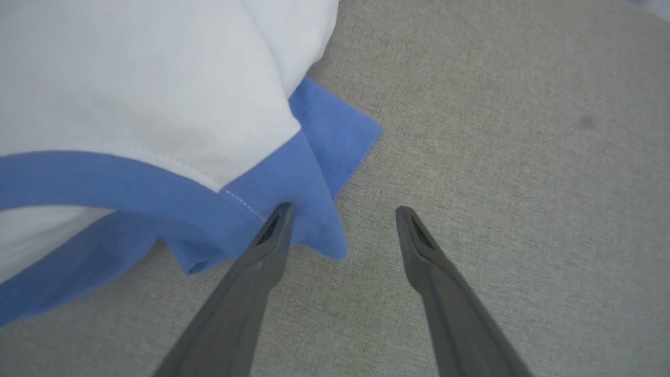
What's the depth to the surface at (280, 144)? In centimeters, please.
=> ~9.6 cm
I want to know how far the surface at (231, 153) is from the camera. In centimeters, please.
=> ~9.0 cm
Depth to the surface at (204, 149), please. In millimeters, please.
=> ~88 mm
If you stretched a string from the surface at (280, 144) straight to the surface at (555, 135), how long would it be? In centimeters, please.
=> ~18.4 cm
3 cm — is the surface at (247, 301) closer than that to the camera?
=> Nope
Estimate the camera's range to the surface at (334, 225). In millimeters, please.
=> ~114 mm
